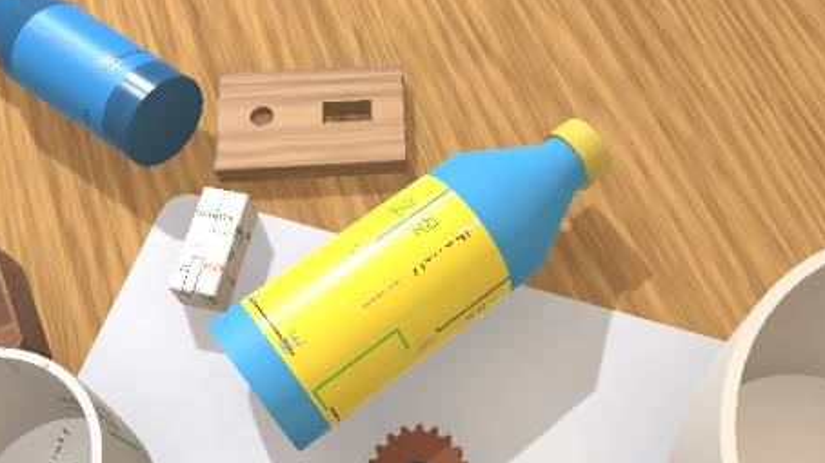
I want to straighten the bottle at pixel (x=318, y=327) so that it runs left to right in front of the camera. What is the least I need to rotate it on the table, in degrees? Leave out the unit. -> 37
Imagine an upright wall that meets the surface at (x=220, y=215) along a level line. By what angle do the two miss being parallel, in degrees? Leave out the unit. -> 90
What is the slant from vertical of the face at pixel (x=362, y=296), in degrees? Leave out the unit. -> 78
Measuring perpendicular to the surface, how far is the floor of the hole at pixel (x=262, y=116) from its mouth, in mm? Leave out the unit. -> 6
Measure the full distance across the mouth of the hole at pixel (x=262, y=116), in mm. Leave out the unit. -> 12
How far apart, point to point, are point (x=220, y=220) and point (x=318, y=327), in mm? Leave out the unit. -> 92
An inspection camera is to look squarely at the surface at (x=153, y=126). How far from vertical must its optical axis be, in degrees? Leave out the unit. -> 90
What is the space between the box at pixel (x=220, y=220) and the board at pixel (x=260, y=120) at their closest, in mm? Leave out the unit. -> 14
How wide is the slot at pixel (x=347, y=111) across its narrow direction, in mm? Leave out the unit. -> 12
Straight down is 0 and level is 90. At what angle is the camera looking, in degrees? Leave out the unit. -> 26
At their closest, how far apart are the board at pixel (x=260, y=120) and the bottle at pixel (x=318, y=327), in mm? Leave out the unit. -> 29
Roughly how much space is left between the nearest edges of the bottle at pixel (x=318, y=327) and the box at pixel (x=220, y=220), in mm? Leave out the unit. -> 18
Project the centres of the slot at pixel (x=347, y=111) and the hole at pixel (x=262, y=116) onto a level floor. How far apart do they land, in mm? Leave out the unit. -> 41
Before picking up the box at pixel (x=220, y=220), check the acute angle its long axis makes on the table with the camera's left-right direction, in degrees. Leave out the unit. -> 78
